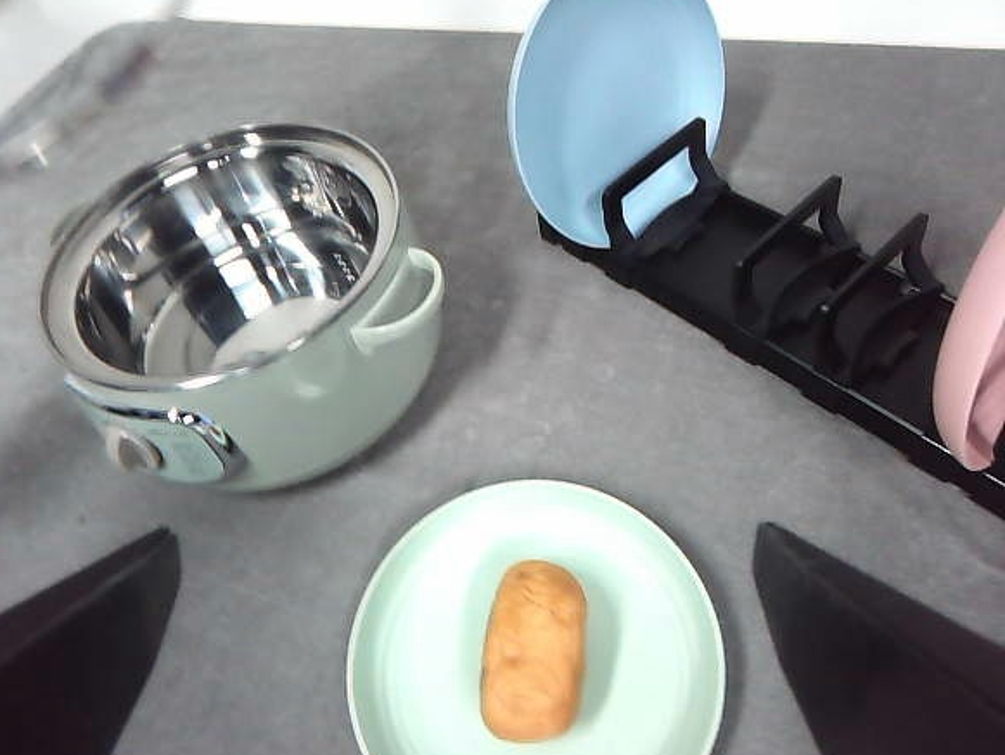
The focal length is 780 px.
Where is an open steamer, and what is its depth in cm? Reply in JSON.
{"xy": [322, 404], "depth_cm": 46.6}
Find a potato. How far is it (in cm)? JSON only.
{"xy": [533, 651], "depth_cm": 39.0}
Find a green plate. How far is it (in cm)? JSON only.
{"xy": [419, 679], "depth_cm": 43.8}
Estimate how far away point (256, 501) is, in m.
0.537
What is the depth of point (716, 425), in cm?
50.9
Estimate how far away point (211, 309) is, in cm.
59.7
